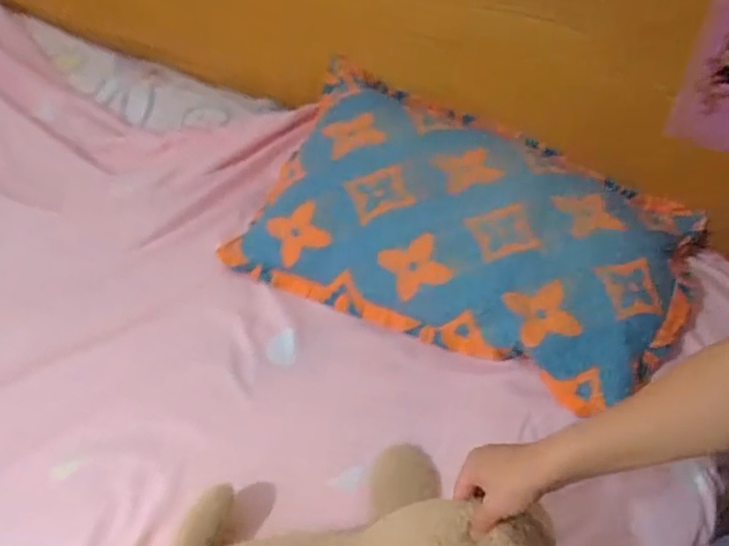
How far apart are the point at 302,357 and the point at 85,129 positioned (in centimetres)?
67.4

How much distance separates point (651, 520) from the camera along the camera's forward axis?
72.3 centimetres

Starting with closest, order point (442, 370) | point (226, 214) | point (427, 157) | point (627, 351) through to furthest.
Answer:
point (627, 351) < point (442, 370) < point (427, 157) < point (226, 214)

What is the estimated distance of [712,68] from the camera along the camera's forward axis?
0.80 metres

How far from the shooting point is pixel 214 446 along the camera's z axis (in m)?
0.86

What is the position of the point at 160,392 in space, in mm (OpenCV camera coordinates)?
(-280, 173, 922)

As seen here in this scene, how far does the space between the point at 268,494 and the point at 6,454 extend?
0.34 meters

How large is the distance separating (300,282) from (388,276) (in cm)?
16.1

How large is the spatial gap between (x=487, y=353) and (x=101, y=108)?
93.4 centimetres

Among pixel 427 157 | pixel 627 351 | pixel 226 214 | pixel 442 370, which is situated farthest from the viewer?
pixel 226 214

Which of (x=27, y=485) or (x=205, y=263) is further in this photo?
(x=205, y=263)

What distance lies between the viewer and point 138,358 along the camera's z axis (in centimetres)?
95.7

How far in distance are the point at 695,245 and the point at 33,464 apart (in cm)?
105.9

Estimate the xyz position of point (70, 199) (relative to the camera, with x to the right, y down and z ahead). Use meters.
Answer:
(-0.517, -0.127, 1.231)

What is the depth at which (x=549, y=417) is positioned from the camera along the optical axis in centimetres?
84.1

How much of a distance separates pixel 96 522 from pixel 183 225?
0.49 metres

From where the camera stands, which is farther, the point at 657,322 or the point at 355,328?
the point at 355,328

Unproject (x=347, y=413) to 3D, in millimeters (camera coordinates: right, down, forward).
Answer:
(-19, 207, 895)

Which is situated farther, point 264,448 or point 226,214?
point 226,214

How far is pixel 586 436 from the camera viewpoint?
1.499 feet

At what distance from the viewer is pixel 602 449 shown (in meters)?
0.45

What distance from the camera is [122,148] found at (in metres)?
1.25

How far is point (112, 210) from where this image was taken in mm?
1215
